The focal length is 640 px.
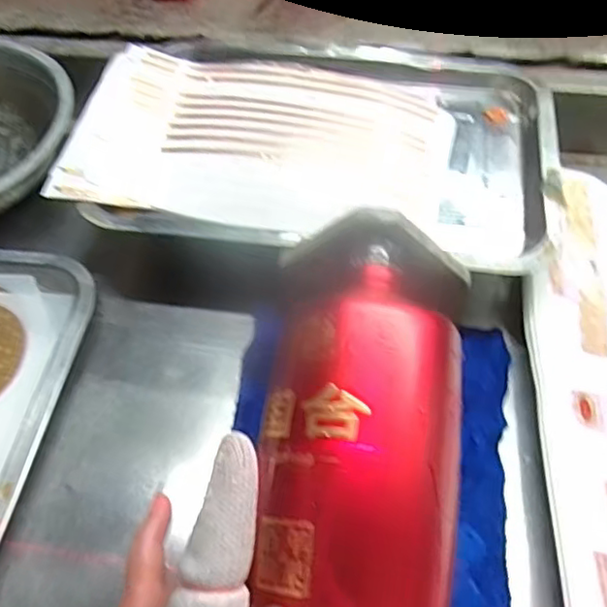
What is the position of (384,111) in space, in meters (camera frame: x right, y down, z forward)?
(0.059, -0.141, 0.469)

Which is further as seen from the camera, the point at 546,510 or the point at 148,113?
the point at 148,113

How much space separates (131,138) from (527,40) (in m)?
0.347

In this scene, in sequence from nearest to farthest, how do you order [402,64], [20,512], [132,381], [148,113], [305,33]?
[20,512]
[132,381]
[148,113]
[402,64]
[305,33]

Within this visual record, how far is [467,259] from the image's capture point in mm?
371

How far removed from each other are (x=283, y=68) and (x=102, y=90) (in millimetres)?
139

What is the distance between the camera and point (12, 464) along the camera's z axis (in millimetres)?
349

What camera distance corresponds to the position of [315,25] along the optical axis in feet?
1.863

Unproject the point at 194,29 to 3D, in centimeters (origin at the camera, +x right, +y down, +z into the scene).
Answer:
(-9.7, -24.4, 56.9)

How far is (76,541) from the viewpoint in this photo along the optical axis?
34.4 centimetres

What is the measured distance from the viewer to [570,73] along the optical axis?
1.702 feet

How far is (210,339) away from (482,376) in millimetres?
171

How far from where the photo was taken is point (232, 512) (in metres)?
0.211

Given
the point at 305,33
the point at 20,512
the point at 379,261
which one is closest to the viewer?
the point at 379,261

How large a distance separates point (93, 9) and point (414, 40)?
29.9cm

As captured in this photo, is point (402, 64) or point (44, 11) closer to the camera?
point (402, 64)

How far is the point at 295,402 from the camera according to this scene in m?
0.250

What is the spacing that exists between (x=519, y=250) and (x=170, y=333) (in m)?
0.227

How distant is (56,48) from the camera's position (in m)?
0.540

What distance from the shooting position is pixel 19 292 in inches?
17.03

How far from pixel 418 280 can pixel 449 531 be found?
0.119 metres

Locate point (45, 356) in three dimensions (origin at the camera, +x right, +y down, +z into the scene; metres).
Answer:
(-0.158, 0.032, 0.392)

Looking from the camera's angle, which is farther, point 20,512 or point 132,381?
point 132,381
